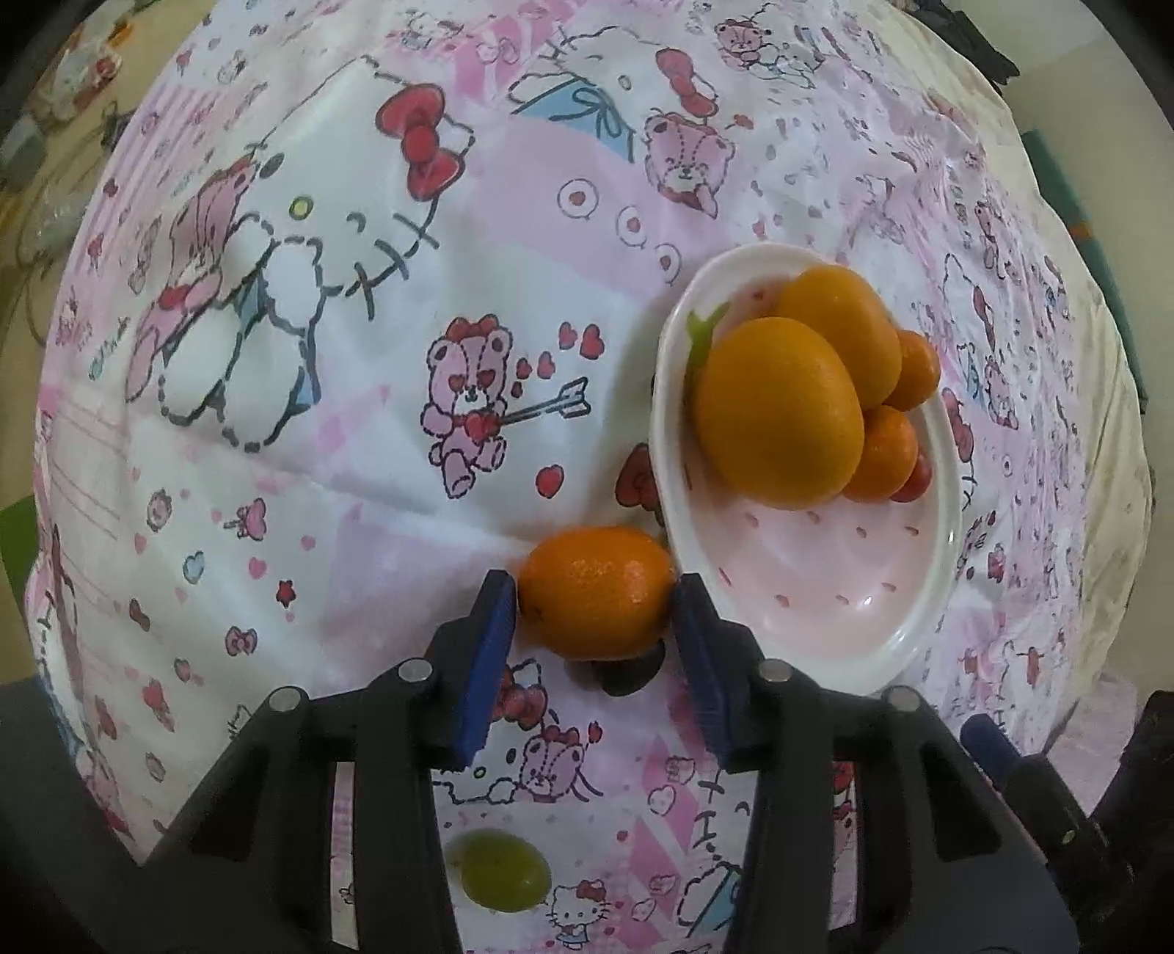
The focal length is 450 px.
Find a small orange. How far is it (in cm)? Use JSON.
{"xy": [596, 591], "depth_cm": 11.1}
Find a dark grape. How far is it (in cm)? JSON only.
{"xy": [624, 676], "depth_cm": 13.3}
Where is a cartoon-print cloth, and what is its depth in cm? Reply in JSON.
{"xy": [331, 478], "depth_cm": 10.3}
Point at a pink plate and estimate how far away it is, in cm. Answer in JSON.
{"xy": [808, 610], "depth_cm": 17.0}
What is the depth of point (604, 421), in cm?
14.0
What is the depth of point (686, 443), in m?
0.14
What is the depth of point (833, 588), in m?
0.18
